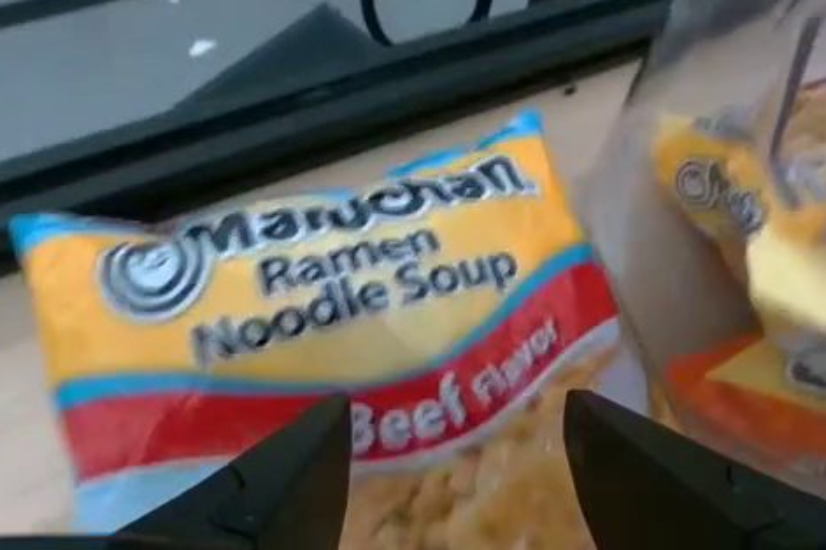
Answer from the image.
Locate a ramen packet and estimate the distance from the camera (centimetres).
Answer:
344,340, 12 centimeters
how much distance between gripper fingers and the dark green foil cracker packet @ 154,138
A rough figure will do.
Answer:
No dark green foil cracker packet in view, so I can't say.
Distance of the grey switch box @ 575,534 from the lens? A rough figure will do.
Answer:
I can't see the grey switch box here.
